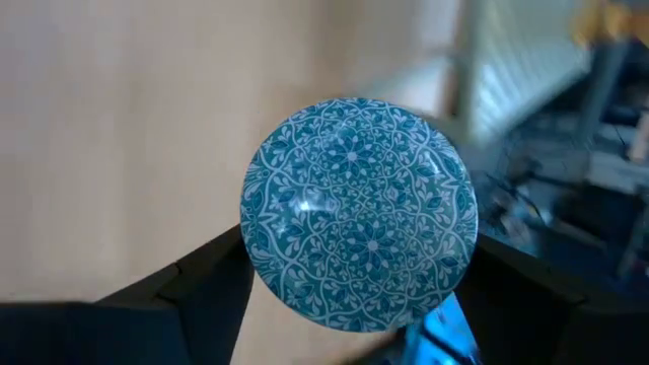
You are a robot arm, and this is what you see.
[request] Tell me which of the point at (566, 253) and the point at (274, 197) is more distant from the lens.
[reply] The point at (566, 253) is further away.
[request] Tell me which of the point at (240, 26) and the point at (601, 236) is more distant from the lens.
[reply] The point at (601, 236) is further away.
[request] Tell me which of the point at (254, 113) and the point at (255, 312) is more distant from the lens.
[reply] The point at (255, 312) is further away.
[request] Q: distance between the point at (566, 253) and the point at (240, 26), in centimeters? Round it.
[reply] I get 308 centimeters.
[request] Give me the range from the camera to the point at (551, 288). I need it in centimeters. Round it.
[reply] It's 6 centimeters away.
